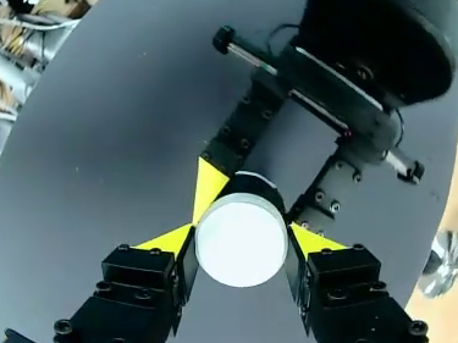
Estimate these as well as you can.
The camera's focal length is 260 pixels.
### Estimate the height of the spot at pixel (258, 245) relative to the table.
Its height is 20 cm.

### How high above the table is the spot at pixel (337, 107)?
Its height is 18 cm.

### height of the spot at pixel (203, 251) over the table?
Its height is 20 cm.

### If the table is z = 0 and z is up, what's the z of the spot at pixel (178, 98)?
It's 0 cm up.

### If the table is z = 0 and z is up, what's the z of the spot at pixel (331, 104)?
It's 18 cm up.

